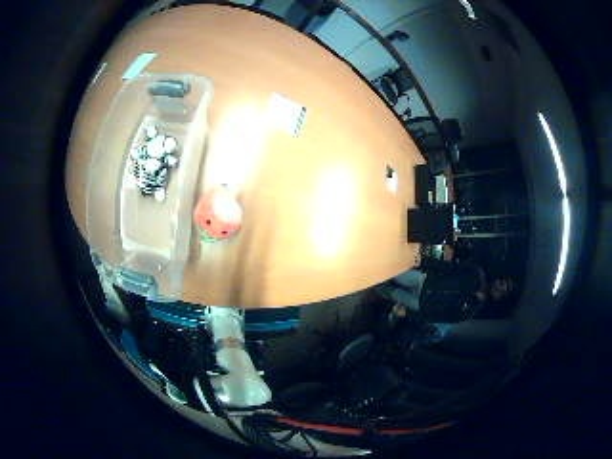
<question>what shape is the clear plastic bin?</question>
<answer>it's a rectangular box, though the lens makes it look curved.</answer>
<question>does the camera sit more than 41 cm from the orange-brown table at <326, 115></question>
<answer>Yes.</answer>
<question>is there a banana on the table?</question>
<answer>no, there's no banana on the table.</answer>
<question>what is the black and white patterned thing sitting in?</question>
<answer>in the clear plastic bin</answer>
